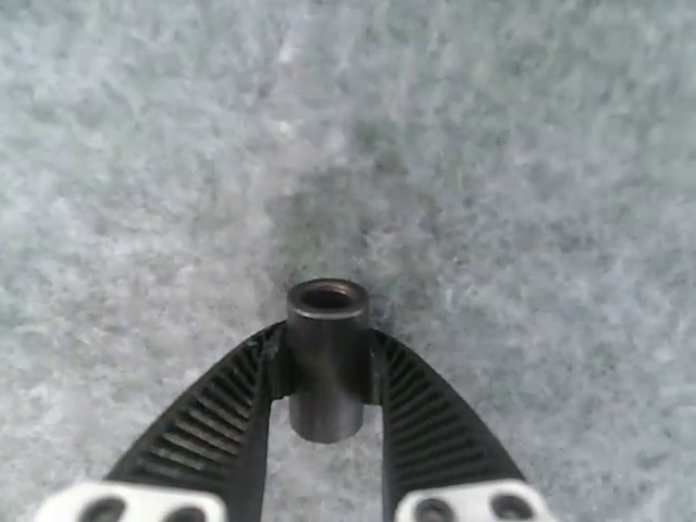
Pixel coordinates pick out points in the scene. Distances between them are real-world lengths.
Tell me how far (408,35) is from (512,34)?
0.89 inches

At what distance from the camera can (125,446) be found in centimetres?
13.0

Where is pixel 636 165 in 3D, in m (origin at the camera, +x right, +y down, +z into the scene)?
(0.064, -0.022, 0.114)

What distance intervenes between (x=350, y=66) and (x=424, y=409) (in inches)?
2.91

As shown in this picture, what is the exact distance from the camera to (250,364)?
106 mm

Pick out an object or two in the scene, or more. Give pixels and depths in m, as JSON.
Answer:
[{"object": "upright black sleeve", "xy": [327, 382], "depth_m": 0.109}]

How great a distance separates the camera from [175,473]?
0.263ft

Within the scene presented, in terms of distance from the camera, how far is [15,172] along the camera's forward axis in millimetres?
112

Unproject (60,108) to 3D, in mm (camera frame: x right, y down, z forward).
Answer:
(-66, -34, 109)

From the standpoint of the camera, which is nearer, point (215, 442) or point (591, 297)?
point (215, 442)

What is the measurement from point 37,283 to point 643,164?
146mm

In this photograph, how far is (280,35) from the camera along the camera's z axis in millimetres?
105

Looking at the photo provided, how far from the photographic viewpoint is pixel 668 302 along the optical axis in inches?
4.81

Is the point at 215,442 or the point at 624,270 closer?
the point at 215,442

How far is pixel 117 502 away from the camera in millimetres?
72

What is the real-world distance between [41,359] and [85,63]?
7.2 cm

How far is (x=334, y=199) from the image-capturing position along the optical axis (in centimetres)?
11.4
